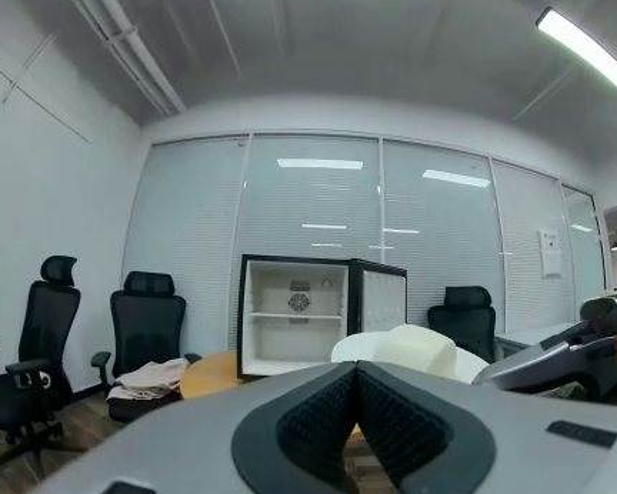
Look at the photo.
Q: How much more distant from the viewpoint is the point at (493, 110) than the point at (552, 202)?
A: 0.24 m
Q: Is the point at (410, 109) or is the point at (373, 424) the farther one from the camera?
A: The point at (410, 109)
Q: distance camera the point at (287, 214)
A: 1.53 m
Q: Depth reading at the point at (216, 223)?
A: 1.58 m
Q: How far does the point at (499, 127) lie from the point of view of this shot?
A: 1.55 m
